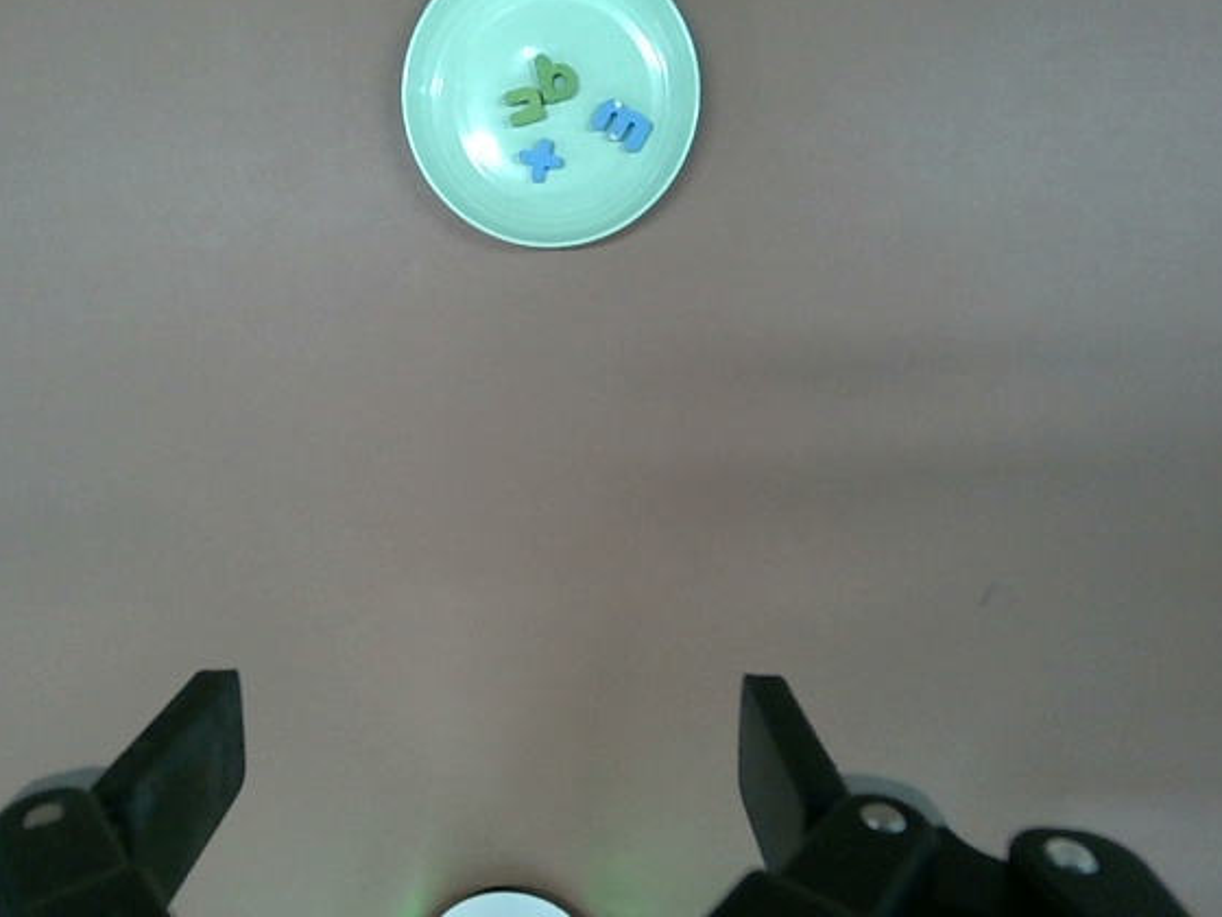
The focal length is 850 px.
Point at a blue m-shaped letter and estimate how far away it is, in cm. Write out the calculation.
Position in the image: (612, 118)
Edges: (595, 110), (646, 139)
Size in pixels = sqrt((646 - 595)^2 + (139 - 110)^2) = 59 px
True size ≈ 4.1 cm
Depth = focal length * true size / size in pixels = 850 * 4.1 / 59 = 59.1 cm
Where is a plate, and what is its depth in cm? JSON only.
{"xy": [548, 77], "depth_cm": 58.1}
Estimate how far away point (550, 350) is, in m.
0.620
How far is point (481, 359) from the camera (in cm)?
62.2
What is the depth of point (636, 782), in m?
0.679
